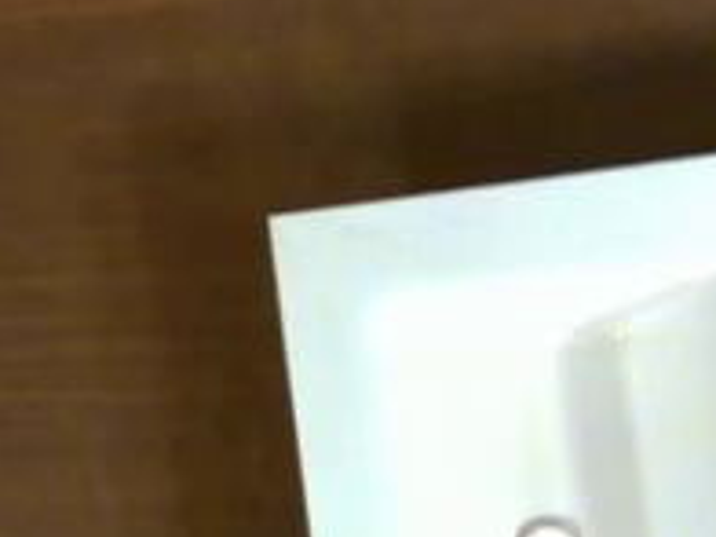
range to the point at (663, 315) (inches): 11.2
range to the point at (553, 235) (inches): 10.4
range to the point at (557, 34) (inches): 12.5
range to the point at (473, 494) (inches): 11.9
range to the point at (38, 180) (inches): 12.1
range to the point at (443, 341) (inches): 11.7
